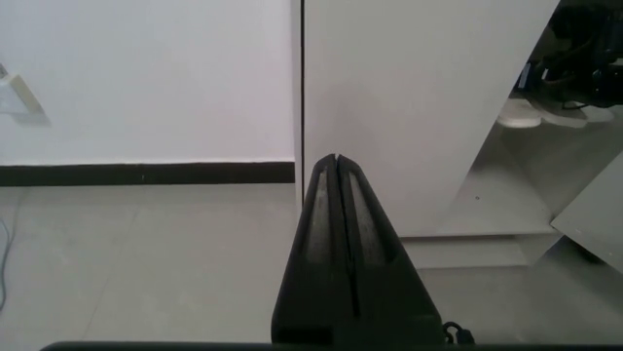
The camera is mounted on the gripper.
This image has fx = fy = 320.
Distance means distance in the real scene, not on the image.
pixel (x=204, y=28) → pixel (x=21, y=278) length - 52 cm
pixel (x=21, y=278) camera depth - 53 cm
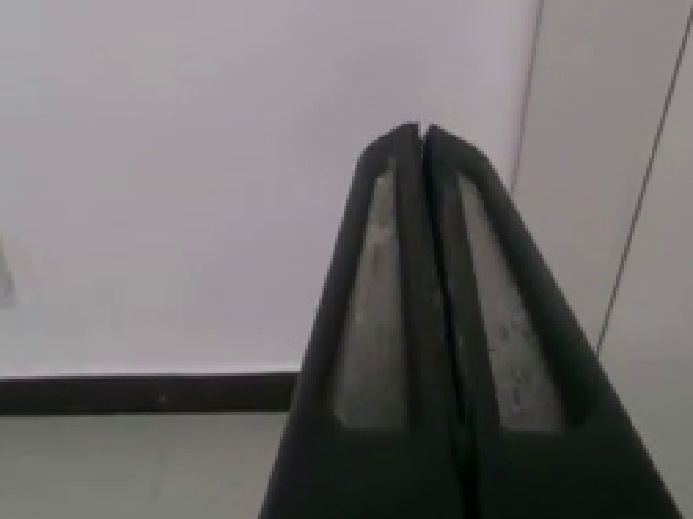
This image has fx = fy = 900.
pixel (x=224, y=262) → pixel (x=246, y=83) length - 19 cm
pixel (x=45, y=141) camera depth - 70 cm
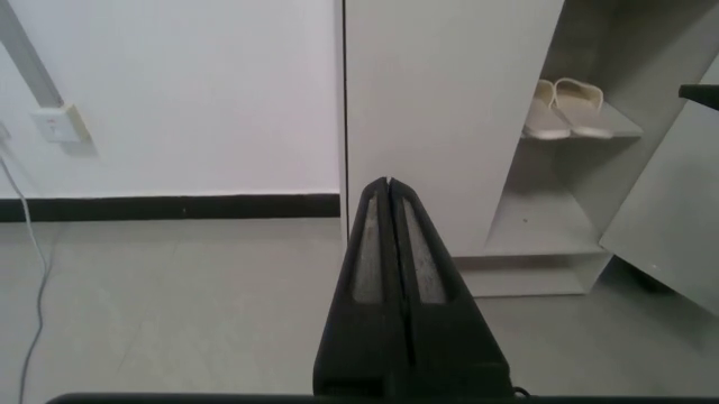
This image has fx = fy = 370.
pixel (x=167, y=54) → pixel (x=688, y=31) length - 70 cm
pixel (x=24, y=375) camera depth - 52 cm
